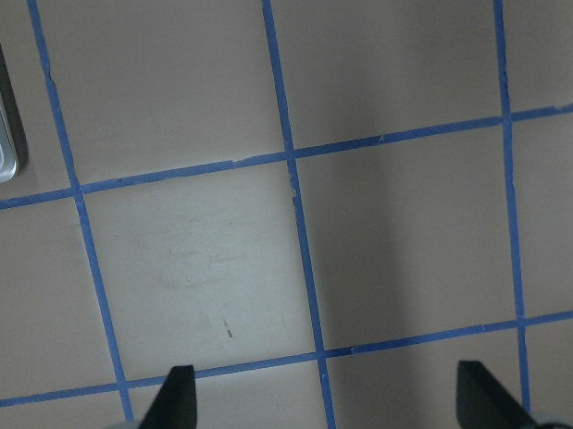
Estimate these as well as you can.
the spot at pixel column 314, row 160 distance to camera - 471 millimeters
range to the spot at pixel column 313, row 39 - 452 millimeters
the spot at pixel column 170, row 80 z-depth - 458 millimeters
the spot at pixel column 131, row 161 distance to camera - 471 millimeters
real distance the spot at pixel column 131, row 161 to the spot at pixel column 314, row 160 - 200 millimeters
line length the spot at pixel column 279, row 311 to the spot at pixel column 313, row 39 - 303 millimeters
